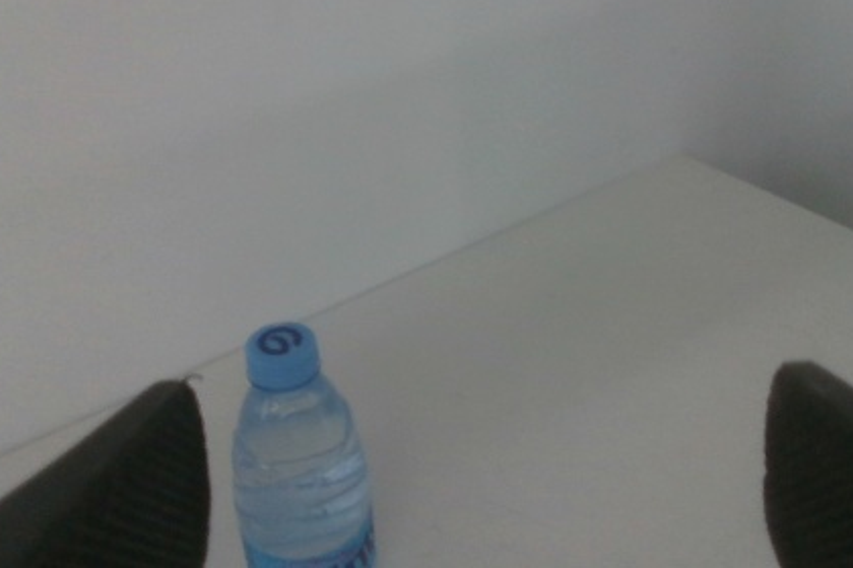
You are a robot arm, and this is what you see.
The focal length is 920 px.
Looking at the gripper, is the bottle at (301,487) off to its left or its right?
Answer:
Left.
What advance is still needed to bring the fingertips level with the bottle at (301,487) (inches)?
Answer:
9.3 inches.
